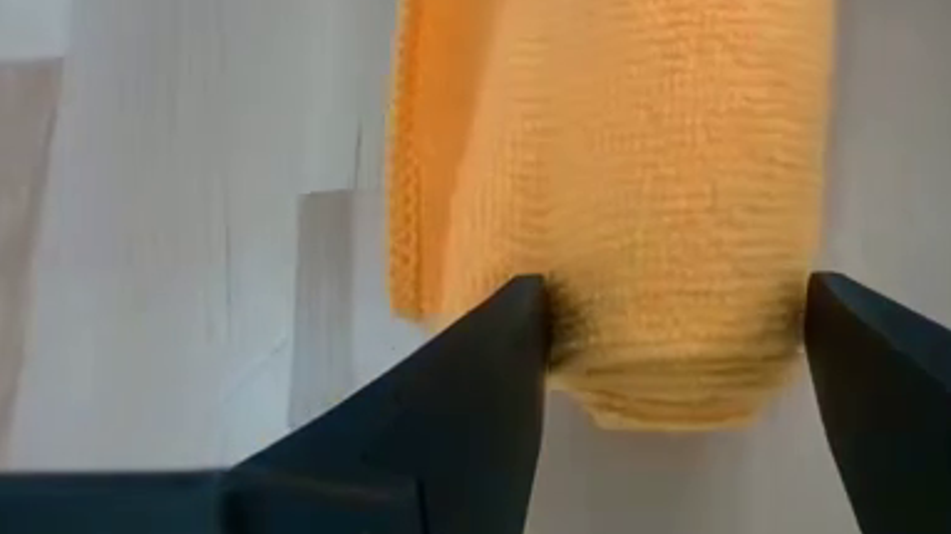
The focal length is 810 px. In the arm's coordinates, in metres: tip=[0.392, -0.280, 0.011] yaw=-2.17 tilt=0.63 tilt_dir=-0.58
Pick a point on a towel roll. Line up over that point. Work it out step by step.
Towel roll: at (661, 336)
Going straight down, the gripper lands at: (669, 312)
Offset right in the picture ≈ -0.002 m
Offset up in the picture ≈ -0.004 m
Picture right, in the arm's axes = (cos(yaw), sin(yaw)) = (cos(-2.17), sin(-2.17)) = (-0.564, -0.826)
Picture up, in the arm's axes = (-sin(yaw), cos(yaw)) = (0.826, -0.564)
Move = offset right × picture right + offset up × picture up = -0.002 × (-0.564, -0.826) + (-0.004) × (0.826, -0.564) = (-0.002, 0.004) m
Target = tip + move = (0.392, -0.280) + (-0.002, 0.004) = (0.390, -0.276) m
Length of the move = √((-0.002)² + 0.004²) = 0.004 m
Lined up before the move (within 0.02 m)? 0.004 < 0.02, so yes
